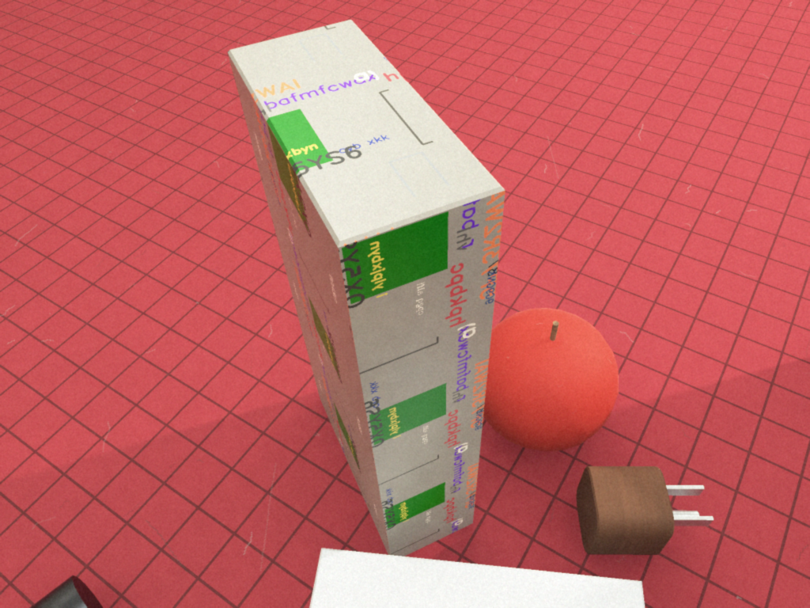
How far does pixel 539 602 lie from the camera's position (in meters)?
0.222

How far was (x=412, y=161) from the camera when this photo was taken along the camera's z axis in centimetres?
14.2

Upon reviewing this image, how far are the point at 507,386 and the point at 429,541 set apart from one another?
7.2cm

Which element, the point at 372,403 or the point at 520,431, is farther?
the point at 520,431

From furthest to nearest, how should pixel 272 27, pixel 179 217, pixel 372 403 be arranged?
pixel 272 27
pixel 179 217
pixel 372 403

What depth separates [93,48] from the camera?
57.0 centimetres

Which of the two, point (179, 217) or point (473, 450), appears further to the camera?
point (179, 217)

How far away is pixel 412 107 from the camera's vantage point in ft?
0.512

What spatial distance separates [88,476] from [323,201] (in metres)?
0.231

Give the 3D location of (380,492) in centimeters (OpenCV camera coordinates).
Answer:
(-0.8, 6.3, 21.2)

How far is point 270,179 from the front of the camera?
0.626ft

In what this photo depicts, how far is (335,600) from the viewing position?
22.5 cm

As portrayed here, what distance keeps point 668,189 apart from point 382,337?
0.323m

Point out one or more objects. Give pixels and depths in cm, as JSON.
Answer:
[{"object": "charger", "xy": [630, 510], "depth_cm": 24.1}]

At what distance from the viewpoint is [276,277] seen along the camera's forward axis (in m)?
0.374

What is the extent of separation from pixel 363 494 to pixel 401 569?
50 millimetres

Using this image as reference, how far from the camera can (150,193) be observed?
16.96 inches

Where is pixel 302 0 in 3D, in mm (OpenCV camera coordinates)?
(-100, -295, 616)
